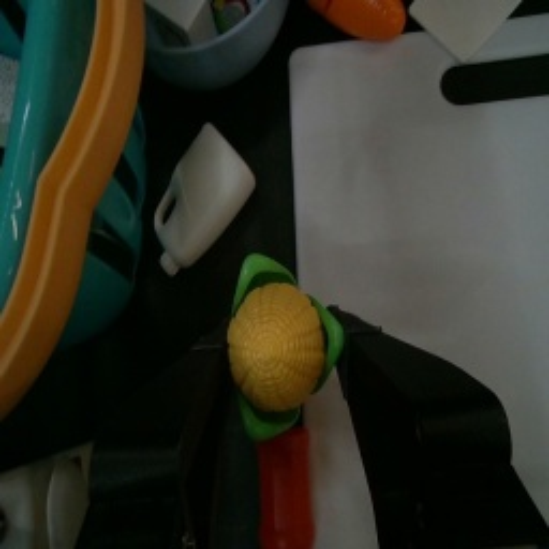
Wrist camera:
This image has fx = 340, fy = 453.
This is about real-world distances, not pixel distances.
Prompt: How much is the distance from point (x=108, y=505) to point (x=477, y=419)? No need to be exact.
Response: roughly 8 cm

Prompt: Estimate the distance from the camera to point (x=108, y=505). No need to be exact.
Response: roughly 7 cm

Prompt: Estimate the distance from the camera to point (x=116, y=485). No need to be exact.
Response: roughly 7 cm

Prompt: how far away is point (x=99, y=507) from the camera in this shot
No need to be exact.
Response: roughly 7 cm

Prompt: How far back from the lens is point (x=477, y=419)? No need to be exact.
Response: roughly 7 cm

